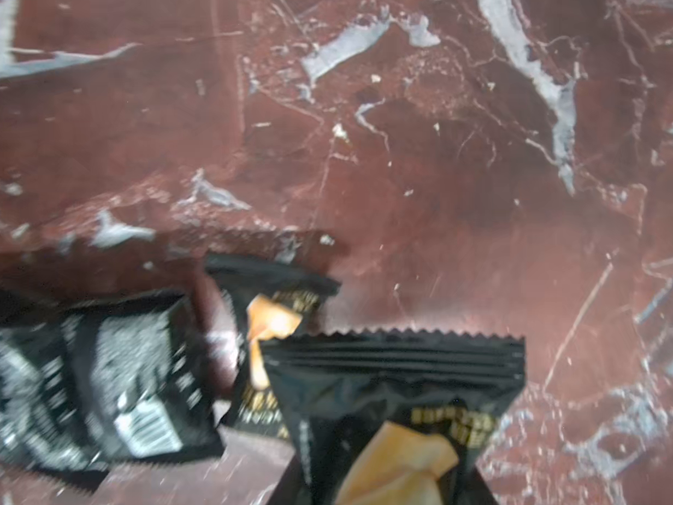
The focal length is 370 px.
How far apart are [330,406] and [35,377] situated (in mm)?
135

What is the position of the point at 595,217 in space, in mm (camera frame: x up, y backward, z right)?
(13, -139, 105)

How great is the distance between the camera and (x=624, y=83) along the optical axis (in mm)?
126

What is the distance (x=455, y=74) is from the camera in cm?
13.2

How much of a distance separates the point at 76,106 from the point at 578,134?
0.191 meters

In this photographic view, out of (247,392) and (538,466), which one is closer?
(247,392)

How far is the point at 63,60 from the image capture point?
14.7 cm

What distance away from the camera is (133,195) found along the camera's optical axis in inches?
6.18

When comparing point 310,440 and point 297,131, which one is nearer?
point 310,440

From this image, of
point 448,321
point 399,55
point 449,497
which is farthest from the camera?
point 448,321

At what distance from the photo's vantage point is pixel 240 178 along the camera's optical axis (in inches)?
5.93

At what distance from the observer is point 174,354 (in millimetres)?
146

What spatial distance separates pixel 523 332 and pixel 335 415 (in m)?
0.116

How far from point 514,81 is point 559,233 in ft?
0.193

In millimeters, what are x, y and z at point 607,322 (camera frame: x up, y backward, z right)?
(-29, -149, 119)

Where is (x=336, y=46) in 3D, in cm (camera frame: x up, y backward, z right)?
(7.0, -13.5, 0.0)

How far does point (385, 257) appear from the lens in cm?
15.2

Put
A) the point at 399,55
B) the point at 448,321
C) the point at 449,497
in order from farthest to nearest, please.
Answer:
the point at 448,321, the point at 399,55, the point at 449,497

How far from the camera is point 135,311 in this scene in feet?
0.458

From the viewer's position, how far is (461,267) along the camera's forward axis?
0.150 m

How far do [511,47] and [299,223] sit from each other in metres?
0.101

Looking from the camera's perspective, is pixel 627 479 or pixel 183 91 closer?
pixel 183 91

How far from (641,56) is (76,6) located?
8.03 inches
